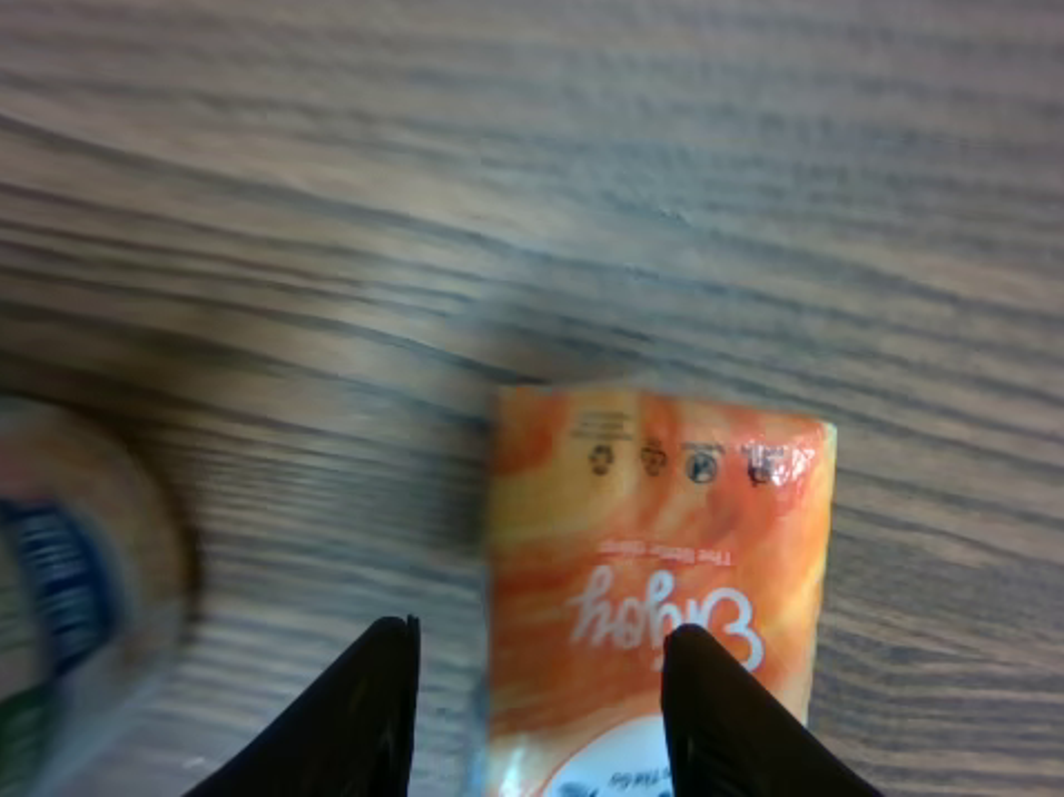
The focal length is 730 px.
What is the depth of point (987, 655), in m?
0.133
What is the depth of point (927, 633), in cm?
13.3
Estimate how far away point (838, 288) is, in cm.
13.1
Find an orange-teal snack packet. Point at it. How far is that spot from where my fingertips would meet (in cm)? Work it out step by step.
Where the fingertips would meet: at (544, 658), depth: about 9.5 cm
Orange-teal snack packet: at (657, 504), depth: about 10.2 cm
Ahead = object depth - fingertip depth = 10.2 - 9.5 = 0.7 cm
Right of the fingertips: about 1.6 cm
Down from the fingertips: about -1.9 cm
Straight-line distance = sqrt(ahead^2 + right^2 + down^2) = sqrt(0.7^2 + 1.6^2 + (-1.9)^2) = 2.6 cm
